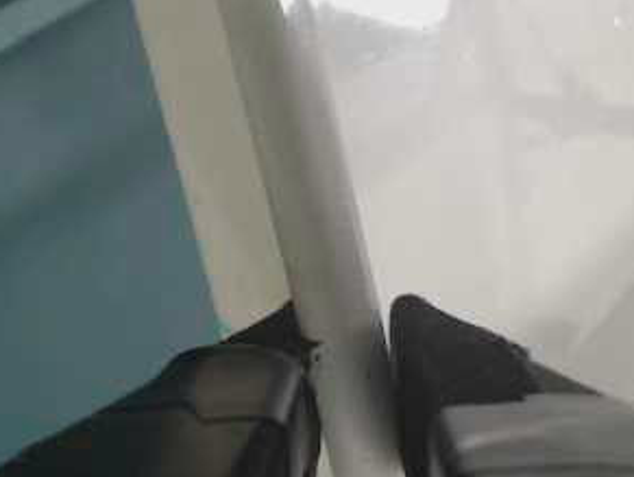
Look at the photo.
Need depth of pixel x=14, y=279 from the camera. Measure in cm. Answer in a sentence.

From where the picture was taken, pixel x=14, y=279 is about 45 centimeters away.

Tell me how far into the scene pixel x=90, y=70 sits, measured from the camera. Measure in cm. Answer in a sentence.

Relative to the camera, pixel x=90, y=70 sits at a depth of 47 centimeters.

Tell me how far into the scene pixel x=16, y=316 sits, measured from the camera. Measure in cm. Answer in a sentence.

The camera's distance to pixel x=16, y=316 comes out to 45 centimeters.

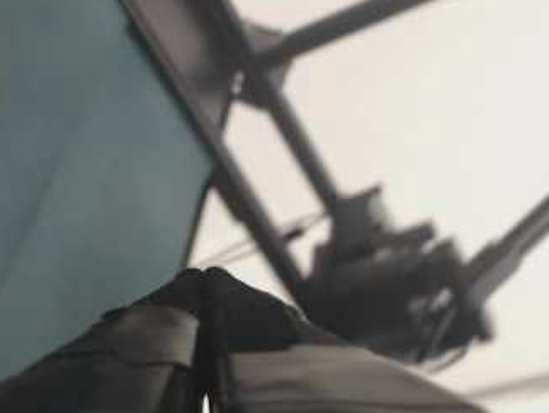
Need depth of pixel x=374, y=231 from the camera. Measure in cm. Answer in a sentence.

From where the picture was taken, pixel x=374, y=231 is about 94 centimeters away.

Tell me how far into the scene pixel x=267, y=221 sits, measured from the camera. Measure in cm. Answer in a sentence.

Relative to the camera, pixel x=267, y=221 sits at a depth of 84 centimeters.

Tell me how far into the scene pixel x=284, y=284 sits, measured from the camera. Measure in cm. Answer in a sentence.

The camera's distance to pixel x=284, y=284 comes out to 87 centimeters.

